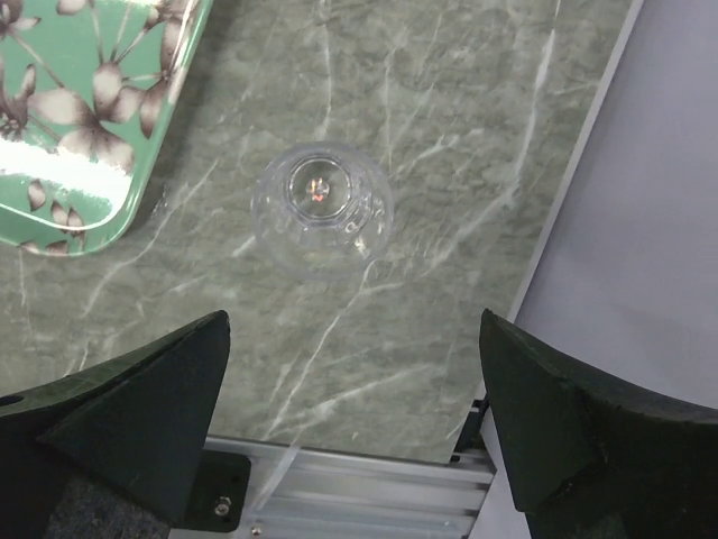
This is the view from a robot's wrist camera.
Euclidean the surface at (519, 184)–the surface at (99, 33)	247 mm
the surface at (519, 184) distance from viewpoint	279 mm
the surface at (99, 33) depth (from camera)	219 mm
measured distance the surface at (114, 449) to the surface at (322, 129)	205 mm
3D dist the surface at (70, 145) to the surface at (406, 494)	340 mm
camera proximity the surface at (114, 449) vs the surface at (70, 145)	the surface at (114, 449)
